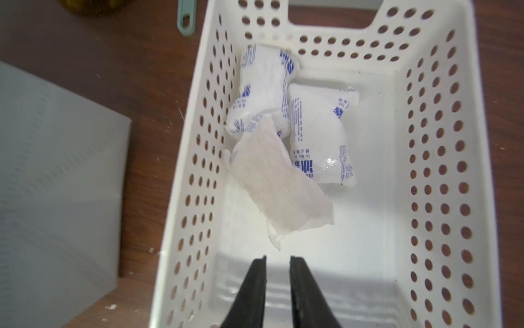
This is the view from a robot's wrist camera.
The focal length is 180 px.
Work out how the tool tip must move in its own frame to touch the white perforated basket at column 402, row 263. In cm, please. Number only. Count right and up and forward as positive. [13.2, -7.6, 6.2]
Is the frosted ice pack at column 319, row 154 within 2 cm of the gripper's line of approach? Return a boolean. False
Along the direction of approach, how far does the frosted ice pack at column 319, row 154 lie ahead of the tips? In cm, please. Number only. 10.6
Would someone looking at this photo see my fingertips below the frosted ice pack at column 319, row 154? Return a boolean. True
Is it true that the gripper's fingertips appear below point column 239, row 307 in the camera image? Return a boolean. False
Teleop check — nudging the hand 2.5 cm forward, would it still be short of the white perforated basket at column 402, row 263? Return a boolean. True
